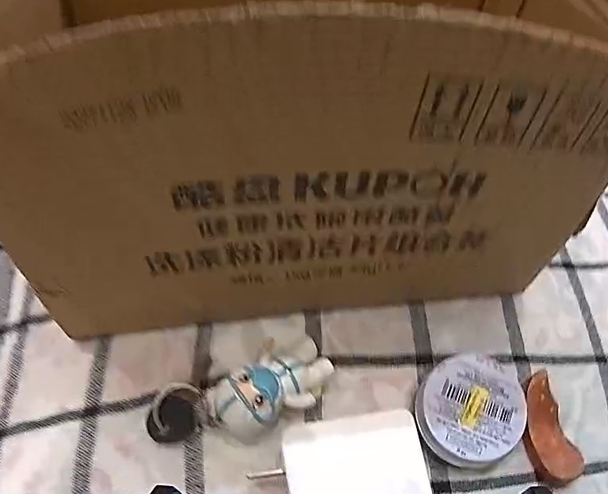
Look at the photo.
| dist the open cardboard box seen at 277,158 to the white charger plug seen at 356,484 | 118 millimetres |
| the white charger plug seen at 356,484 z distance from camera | 164 millimetres |
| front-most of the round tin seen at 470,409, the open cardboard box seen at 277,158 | The open cardboard box |
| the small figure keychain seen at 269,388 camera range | 185 millimetres |
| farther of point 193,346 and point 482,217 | Point 193,346 |
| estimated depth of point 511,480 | 185 millimetres |
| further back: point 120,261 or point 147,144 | Point 120,261 |
